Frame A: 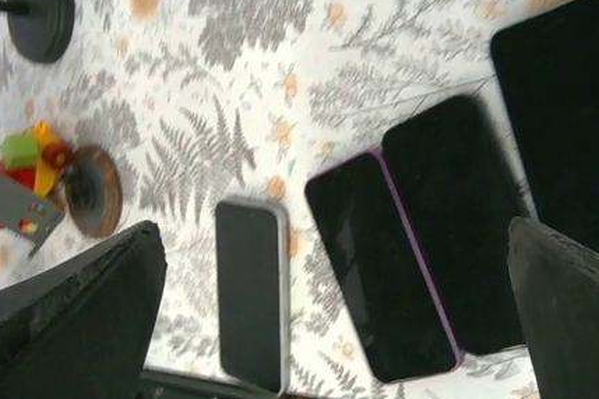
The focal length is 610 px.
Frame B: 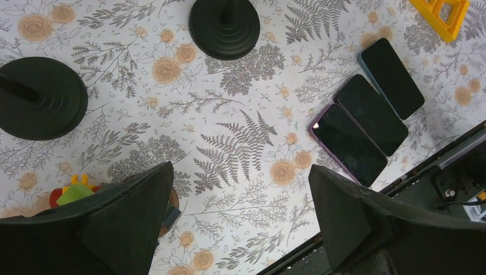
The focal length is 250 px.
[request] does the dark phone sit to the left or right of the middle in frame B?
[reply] right
